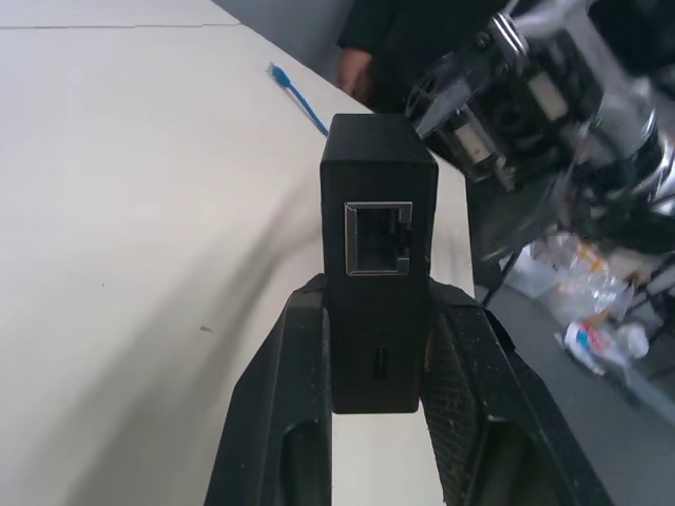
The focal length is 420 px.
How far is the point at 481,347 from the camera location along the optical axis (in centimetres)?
6.8

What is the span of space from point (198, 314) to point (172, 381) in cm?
3.7

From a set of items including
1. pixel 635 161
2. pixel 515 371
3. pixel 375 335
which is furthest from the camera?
pixel 635 161

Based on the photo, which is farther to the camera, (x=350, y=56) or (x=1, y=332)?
(x=350, y=56)

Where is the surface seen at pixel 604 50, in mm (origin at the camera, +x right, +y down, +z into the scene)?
(111, -85, 170)

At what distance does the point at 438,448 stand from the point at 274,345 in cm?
3.6

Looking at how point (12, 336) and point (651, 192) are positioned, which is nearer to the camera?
point (12, 336)

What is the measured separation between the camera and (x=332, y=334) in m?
0.086

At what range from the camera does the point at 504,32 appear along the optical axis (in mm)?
148

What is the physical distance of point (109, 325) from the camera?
16.7 cm

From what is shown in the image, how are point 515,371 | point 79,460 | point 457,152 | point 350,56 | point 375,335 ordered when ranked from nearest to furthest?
1. point 515,371
2. point 375,335
3. point 79,460
4. point 457,152
5. point 350,56

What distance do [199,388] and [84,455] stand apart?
0.148 feet

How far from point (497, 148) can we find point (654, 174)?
0.126 meters

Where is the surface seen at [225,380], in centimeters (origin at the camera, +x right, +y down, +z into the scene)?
(-4.8, 5.3, 17.6)

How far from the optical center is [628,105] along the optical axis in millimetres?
183

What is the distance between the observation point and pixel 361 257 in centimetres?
8.1

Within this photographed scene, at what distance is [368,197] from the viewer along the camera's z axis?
7.8cm

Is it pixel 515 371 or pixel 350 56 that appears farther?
pixel 350 56

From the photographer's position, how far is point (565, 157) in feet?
0.586

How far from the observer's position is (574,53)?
0.159m

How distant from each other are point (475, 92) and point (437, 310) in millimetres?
110

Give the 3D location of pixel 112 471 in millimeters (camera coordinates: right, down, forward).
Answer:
(-73, 70, 132)
